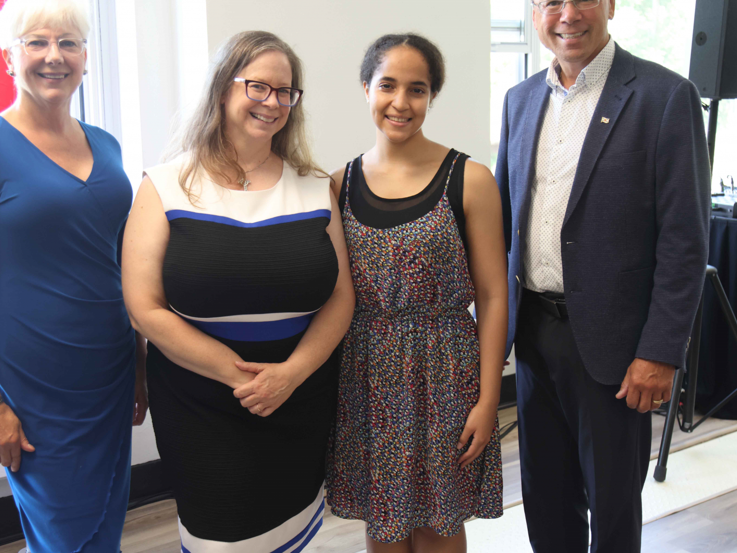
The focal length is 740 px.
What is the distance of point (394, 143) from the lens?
1724 mm

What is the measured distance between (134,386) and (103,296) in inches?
10.6

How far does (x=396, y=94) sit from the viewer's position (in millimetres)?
1649

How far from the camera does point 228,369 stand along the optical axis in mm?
1515

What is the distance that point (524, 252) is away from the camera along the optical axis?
1.91 metres

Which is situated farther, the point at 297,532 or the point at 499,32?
the point at 499,32

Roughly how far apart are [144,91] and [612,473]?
2133 millimetres

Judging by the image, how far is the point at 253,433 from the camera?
1596mm

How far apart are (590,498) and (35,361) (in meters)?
1.35

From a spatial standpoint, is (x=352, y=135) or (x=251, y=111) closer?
(x=251, y=111)

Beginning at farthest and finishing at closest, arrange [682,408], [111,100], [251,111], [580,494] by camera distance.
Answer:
[682,408] > [111,100] > [580,494] > [251,111]

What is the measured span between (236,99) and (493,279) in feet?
2.33

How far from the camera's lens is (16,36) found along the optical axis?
1.51 meters

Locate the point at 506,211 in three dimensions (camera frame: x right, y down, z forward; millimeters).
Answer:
(381, -179, 2056)

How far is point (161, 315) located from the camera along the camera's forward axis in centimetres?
148

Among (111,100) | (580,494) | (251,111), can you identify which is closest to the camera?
(251,111)

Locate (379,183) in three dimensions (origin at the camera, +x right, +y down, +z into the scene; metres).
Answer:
(0.02, -0.22, 1.72)

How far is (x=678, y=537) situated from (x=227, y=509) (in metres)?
1.87

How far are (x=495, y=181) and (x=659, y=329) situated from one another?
1.64ft

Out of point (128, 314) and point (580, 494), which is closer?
point (128, 314)

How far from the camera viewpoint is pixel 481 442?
1.72 m

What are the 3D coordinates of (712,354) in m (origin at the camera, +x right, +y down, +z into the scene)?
(1.77, 0.40, 3.91)

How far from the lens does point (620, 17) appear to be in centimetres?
496
